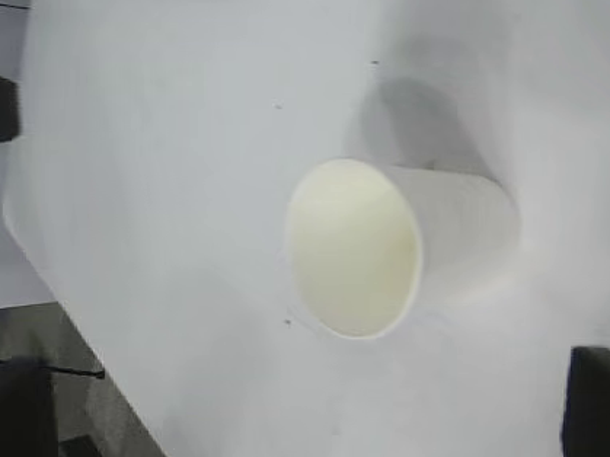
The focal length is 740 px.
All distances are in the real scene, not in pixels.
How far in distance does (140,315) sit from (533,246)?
1.165 ft

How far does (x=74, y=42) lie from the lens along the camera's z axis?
65.2cm

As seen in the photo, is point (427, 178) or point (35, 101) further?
point (35, 101)

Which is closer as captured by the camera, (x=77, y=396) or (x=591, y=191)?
(x=591, y=191)

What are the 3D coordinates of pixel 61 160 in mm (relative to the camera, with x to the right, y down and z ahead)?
(-224, -63, 687)

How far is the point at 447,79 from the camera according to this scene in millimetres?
344

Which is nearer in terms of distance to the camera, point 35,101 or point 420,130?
point 420,130

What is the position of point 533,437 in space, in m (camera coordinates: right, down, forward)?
(0.096, 0.088, 0.318)

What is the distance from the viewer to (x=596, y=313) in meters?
0.294

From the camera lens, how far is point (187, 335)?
1.737 feet

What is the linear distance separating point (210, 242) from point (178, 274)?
0.050m

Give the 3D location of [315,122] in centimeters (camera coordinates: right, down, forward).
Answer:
(0.6, -5.9, 41.4)

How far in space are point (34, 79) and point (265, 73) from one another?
375 mm

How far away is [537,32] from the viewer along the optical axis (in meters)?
0.309

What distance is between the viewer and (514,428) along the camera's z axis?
12.79 inches

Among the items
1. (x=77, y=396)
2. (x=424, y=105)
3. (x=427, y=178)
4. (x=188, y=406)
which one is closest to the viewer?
(x=427, y=178)

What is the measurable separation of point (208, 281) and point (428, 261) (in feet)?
0.885

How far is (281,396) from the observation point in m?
0.448

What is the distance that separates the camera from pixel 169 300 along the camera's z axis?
0.547 m

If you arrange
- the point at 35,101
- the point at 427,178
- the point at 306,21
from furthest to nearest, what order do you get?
the point at 35,101 > the point at 306,21 > the point at 427,178

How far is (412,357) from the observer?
0.366 meters

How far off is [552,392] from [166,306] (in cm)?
31.4

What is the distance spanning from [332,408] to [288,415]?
1.62 inches
